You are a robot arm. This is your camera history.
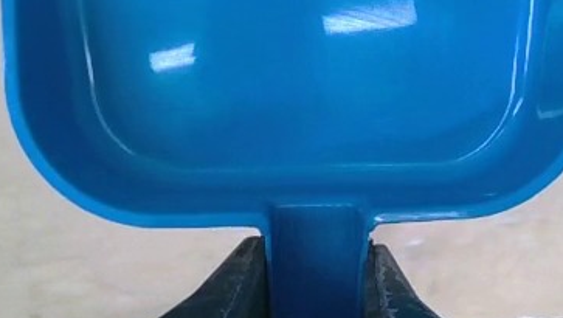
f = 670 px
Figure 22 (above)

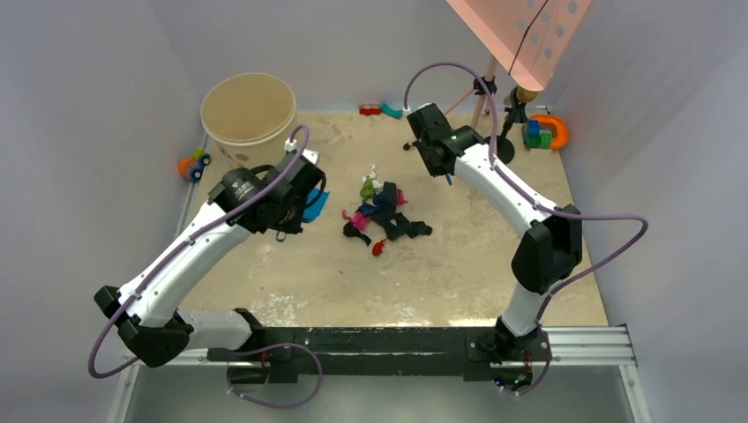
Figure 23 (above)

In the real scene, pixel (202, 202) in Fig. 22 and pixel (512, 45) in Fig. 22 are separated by 76 millimeters, point to point.
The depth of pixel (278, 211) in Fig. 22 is 132 millimeters.
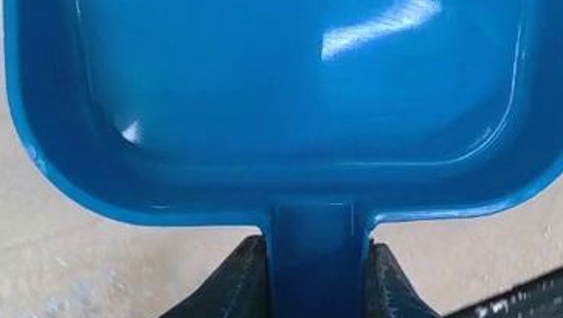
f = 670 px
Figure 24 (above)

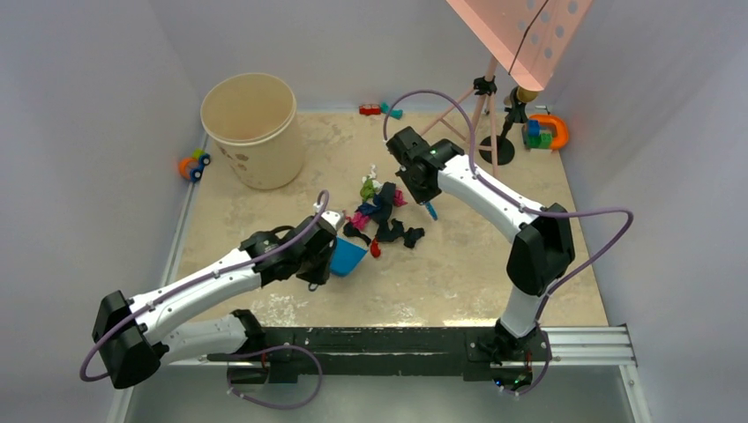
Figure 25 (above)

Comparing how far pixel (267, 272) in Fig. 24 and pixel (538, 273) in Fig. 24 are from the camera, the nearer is pixel (267, 272) in Fig. 24.
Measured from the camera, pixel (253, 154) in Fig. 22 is 148 millimeters away.
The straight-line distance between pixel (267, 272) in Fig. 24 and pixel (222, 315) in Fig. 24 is 34 millimeters.
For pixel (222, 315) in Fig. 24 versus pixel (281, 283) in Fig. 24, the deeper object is pixel (281, 283) in Fig. 24.
